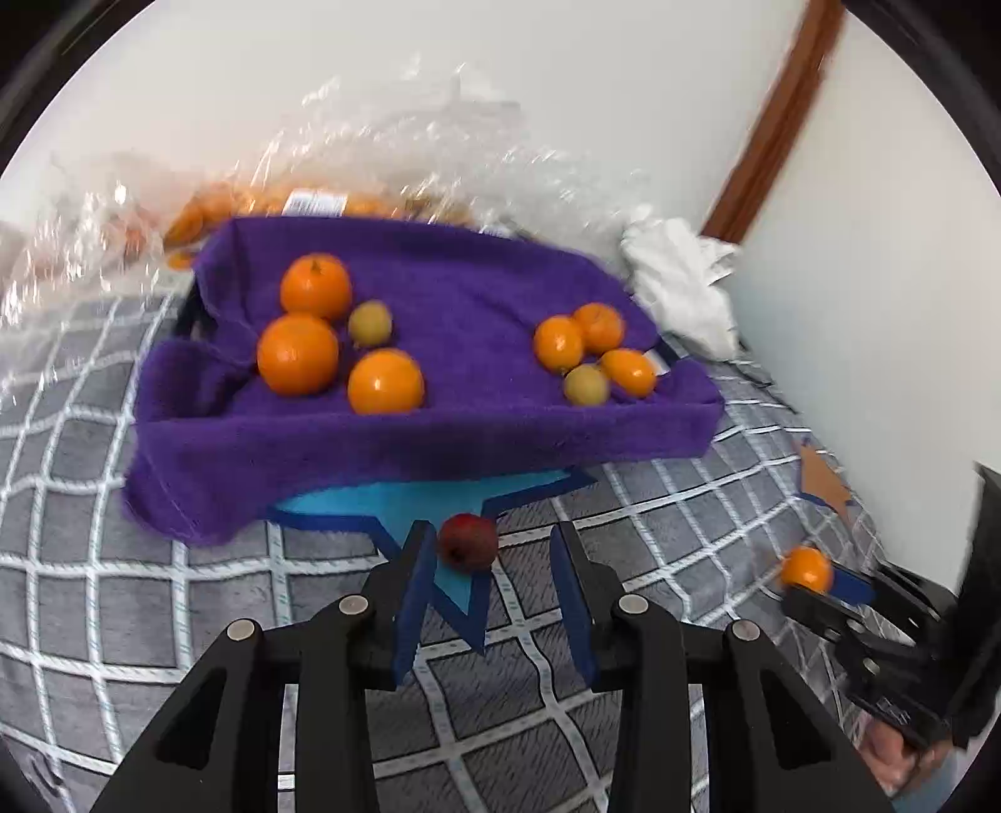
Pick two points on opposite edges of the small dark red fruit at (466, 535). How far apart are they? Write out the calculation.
True span ≈ 2.2 cm
Edges: (465, 513), (470, 572)
Apparent span = √((470 - 465)² + (572 - 513)²) = 59 px
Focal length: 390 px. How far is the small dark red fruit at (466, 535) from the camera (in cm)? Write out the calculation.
Distance from the camera = focal length · true span / apparent span = 390 · 2.2 / 59 = 14.5 cm
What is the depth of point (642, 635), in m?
0.064
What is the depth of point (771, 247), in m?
0.481
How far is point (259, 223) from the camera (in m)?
0.206
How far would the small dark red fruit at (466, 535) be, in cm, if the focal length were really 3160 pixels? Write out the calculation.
Distance from the camera = focal length · true span / apparent span = 3160 · 2.2 / 59 = 117.8 cm
